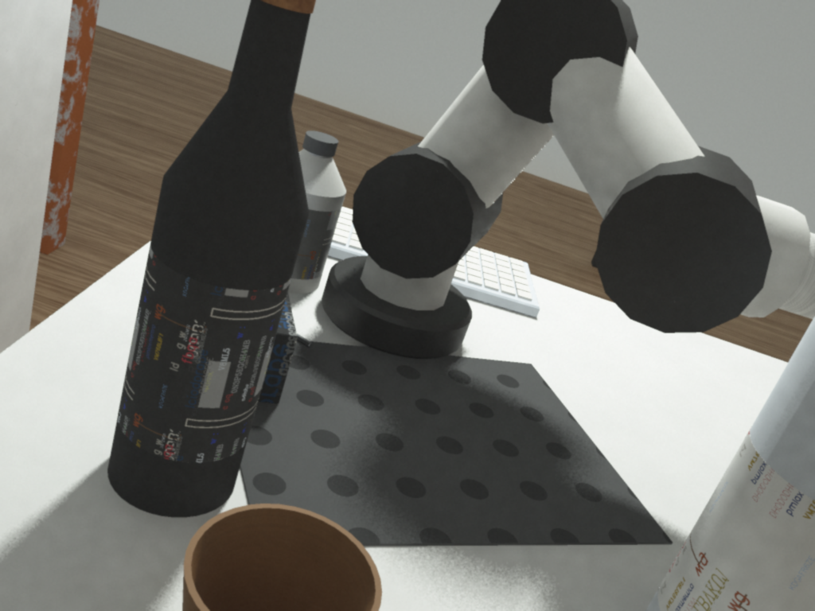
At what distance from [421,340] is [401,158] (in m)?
0.157

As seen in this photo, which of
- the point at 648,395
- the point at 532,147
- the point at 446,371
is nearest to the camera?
the point at 532,147

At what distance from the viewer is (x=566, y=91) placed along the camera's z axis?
1.989 ft

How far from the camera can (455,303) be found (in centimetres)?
77.8

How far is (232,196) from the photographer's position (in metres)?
0.399

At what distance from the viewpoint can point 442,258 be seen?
68.8cm

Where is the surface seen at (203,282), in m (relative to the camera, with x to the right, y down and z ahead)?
(-0.101, -0.011, 0.414)

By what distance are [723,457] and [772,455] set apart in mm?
358

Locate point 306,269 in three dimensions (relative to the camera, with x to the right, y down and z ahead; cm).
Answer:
(-9.4, -3.3, 77.2)

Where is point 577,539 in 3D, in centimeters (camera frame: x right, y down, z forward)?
(11.6, 16.0, 57.2)

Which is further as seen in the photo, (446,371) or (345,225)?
(345,225)

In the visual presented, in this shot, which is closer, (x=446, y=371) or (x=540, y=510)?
(x=540, y=510)

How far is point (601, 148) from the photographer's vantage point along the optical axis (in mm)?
581

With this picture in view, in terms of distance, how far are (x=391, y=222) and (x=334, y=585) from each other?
36.2cm

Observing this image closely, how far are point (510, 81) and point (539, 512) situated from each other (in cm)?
31.6

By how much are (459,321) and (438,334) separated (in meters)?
0.031

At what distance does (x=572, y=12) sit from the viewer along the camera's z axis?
59.7cm

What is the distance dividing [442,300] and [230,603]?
40.6 cm

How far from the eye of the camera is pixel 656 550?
1.941 ft

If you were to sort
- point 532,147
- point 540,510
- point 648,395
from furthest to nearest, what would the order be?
point 648,395 > point 532,147 > point 540,510

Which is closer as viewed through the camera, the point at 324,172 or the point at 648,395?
the point at 324,172

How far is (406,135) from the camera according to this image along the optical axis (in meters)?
4.981

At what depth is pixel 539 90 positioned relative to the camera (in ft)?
2.038
